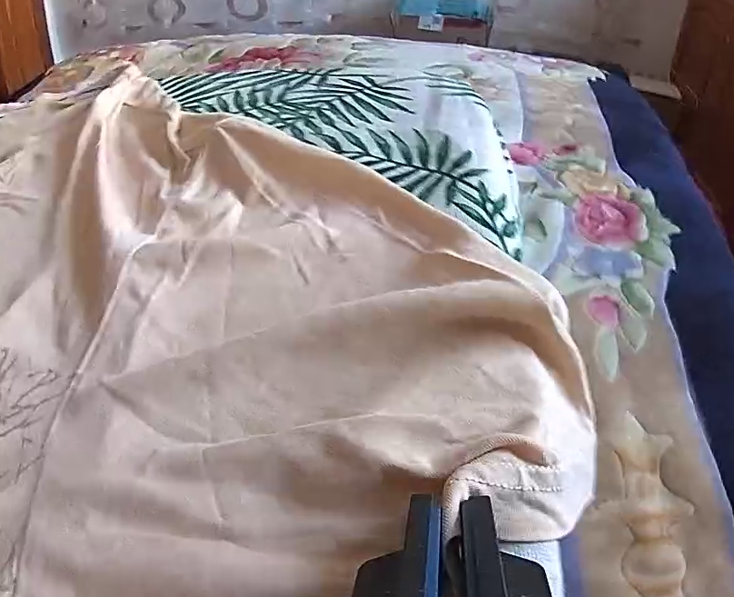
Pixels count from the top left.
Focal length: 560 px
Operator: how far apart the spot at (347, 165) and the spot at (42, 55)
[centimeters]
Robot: 231.8
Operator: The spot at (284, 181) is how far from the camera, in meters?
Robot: 0.263
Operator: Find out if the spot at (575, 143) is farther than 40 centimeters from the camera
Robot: yep
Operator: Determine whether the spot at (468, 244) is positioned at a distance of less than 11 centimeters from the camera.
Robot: nope
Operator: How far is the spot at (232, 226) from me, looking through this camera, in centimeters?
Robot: 24.1
